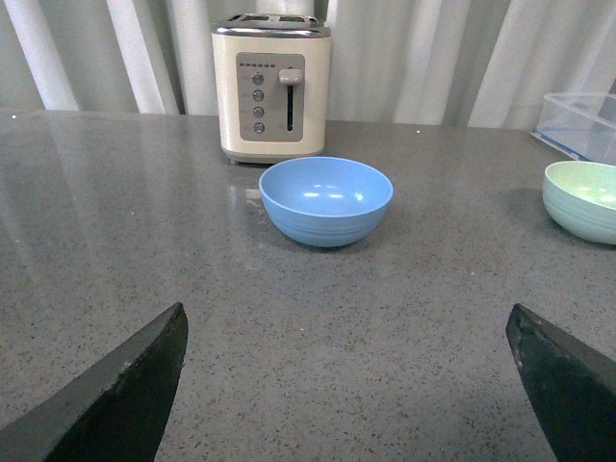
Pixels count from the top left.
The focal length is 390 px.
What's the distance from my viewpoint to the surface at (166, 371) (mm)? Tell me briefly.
Looking through the camera, the surface at (166, 371) is about 87mm away.

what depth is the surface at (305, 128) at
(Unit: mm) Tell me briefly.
The surface at (305, 128) is at a depth of 518mm.

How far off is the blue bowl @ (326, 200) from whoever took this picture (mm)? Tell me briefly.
The camera is separated from the blue bowl @ (326, 200) by 445mm.

